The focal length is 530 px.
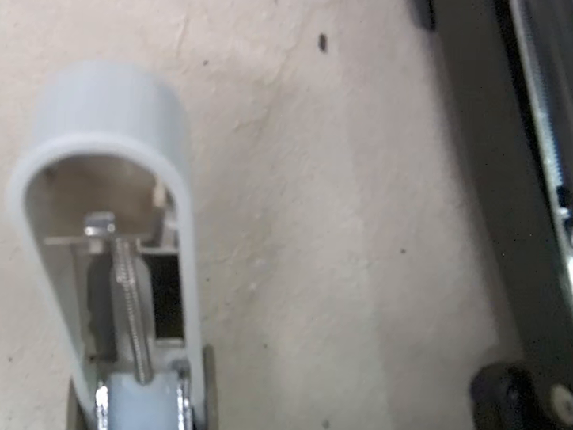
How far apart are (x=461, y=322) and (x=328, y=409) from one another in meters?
0.034

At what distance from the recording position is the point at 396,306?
127 mm

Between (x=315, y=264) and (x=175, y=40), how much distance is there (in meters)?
0.064

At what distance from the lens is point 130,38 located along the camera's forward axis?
135 mm

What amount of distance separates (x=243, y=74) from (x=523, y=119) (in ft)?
0.198

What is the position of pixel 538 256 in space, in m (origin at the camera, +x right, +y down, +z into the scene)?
(0.043, 0.007, 0.111)

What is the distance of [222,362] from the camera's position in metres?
0.118

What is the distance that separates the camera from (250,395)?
118 millimetres

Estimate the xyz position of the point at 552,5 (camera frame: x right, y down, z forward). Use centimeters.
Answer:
(4.8, -3.7, 11.8)

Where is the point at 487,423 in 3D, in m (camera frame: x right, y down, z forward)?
(0.038, 0.039, 0.120)

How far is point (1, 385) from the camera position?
0.109 m

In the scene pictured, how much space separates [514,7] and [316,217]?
0.053m

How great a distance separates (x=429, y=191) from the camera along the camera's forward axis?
13.5cm

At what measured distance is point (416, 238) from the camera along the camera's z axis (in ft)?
0.432

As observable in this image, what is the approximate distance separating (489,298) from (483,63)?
46 millimetres

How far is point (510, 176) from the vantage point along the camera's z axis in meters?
0.116

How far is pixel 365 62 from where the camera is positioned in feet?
0.463
